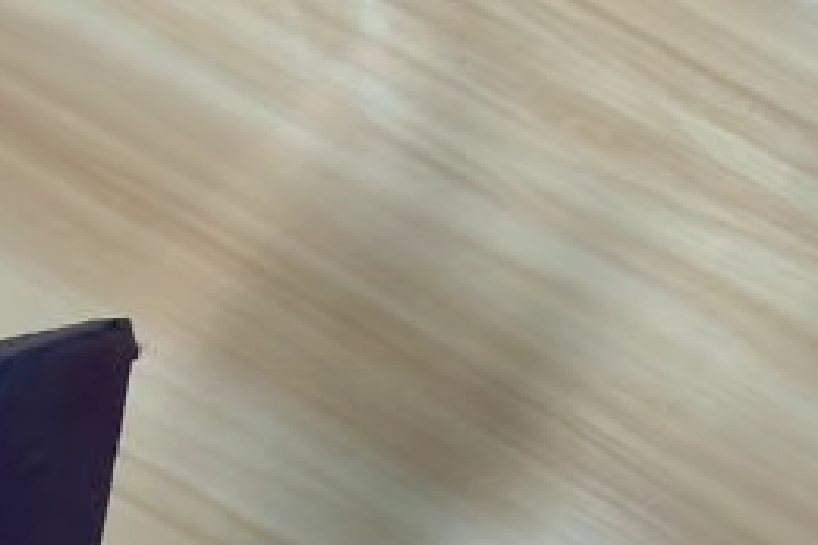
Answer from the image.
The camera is 314 mm above the work surface.
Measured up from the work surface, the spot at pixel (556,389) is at 0 mm.
